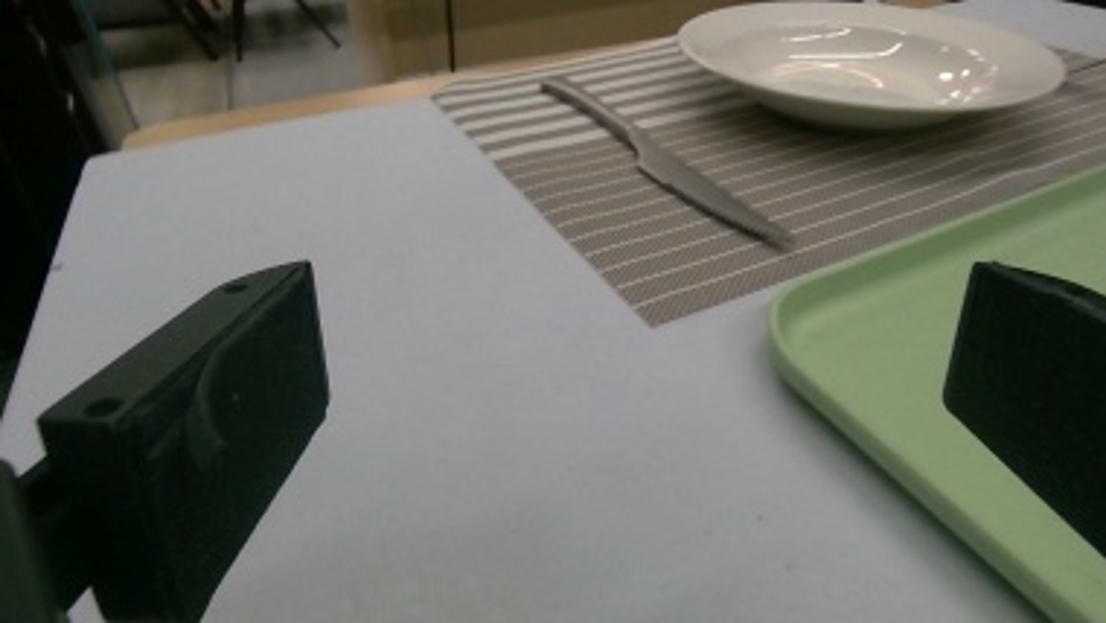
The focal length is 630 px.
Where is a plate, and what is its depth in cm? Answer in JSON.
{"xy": [860, 65], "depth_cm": 42.3}
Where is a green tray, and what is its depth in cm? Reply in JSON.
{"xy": [860, 321], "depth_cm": 21.8}
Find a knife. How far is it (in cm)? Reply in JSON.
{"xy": [659, 164], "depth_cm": 32.1}
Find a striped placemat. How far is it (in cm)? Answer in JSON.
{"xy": [857, 190], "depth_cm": 29.8}
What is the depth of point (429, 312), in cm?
22.9
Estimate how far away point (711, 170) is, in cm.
31.9
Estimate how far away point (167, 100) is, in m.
2.458
